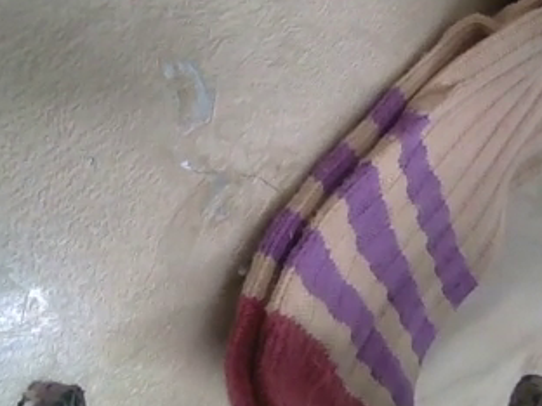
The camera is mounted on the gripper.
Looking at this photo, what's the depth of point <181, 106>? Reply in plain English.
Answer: About 4.8 in.
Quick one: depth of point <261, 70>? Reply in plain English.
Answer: About 5.3 in from the camera.
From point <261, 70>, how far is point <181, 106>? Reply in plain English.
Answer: Straight line: 0.8 in.
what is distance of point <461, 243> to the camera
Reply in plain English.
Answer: That's 8.3 in.
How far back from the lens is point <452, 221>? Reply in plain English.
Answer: It's 7.9 in away.
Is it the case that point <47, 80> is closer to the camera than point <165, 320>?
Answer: Yes.
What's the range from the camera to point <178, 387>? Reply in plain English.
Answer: The camera is 5.6 in from point <178, 387>.
